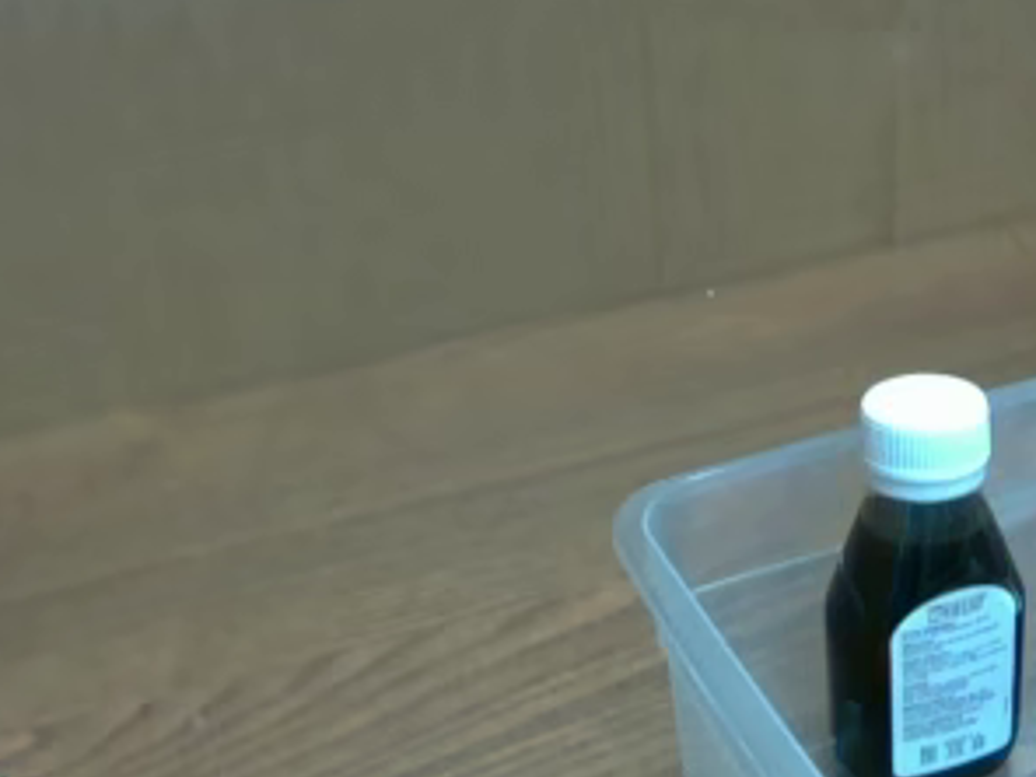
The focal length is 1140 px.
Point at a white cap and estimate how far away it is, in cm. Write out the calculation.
Location: (925, 414)
Opposite edges: (866, 437), (988, 437)
Apparent size = 988 - 866 = 122 px
Physical size ≈ 2.8 cm
Distance from the camera = focal length × physical size / apparent size = 1140 × 2.8 / 122 = 26.2 cm
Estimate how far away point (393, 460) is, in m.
0.516
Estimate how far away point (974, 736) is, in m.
0.300
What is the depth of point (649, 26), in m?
0.579
